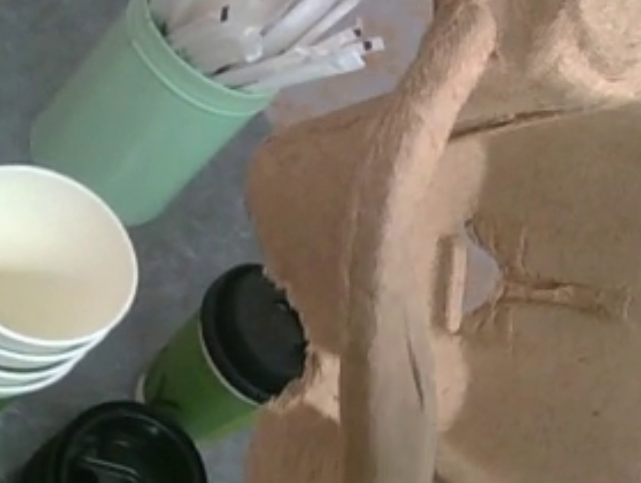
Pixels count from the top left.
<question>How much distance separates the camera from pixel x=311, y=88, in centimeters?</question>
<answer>85.3</answer>
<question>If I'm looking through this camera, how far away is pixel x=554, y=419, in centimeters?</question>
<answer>15.2</answer>
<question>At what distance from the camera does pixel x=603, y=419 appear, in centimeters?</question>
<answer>15.0</answer>
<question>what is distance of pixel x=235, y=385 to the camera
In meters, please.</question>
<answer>0.504</answer>
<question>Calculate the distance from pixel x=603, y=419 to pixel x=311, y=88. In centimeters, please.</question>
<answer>72.7</answer>
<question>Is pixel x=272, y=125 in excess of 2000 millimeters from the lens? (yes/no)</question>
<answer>No.</answer>
